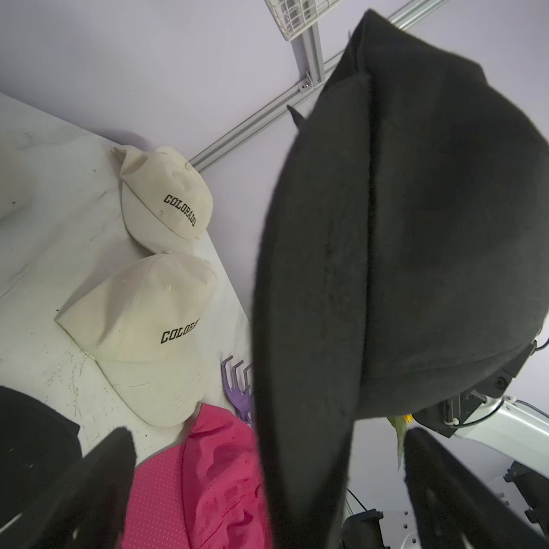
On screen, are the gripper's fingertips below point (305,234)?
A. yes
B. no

A

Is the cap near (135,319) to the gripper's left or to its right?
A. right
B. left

B

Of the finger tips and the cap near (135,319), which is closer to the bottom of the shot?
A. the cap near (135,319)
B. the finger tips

B

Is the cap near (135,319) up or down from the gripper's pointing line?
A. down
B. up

A

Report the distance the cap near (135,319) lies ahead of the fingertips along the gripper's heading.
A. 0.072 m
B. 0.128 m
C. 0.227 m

C

